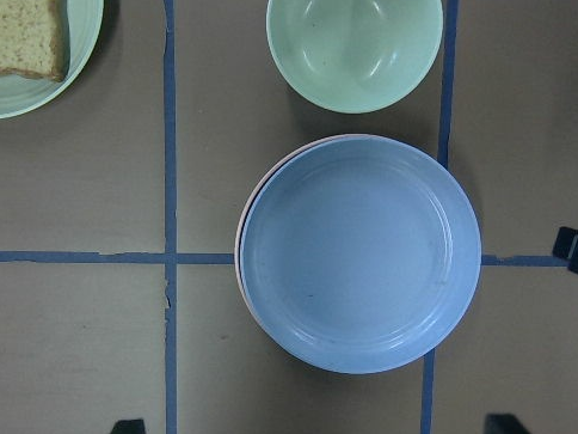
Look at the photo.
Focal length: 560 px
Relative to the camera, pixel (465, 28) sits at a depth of 0.475 meters.
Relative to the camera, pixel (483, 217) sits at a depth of 0.507 meters.
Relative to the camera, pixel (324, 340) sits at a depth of 0.498 meters.
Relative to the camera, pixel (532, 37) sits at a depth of 0.478 meters.
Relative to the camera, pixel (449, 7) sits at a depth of 0.473 meters.
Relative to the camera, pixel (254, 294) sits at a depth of 0.479 meters.
